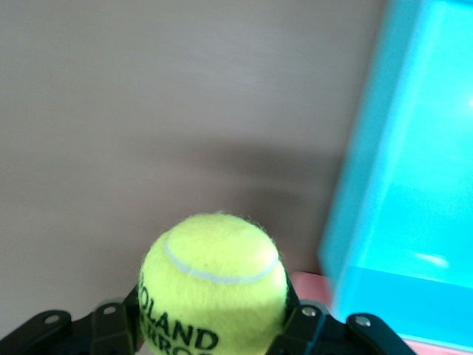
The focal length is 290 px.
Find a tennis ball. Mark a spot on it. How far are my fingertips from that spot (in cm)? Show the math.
Where the fingertips would meet: pixel (219, 282), depth ≈ 16.4 cm
Tennis ball: pixel (212, 286), depth ≈ 10.9 cm
Forward = object depth - fingertip depth = 10.9 - 16.4 = -5.5 cm
Right of the fingertips ≈ 0.1 cm
Down from the fingertips ≈ -1.9 cm
Straight-line distance = √(forward² + right² + down²) = √((-5.5)² + 0.1² + (-1.9)²) = 5.8 cm
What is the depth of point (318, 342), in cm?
9.4
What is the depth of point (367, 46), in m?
0.287
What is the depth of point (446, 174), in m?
0.316
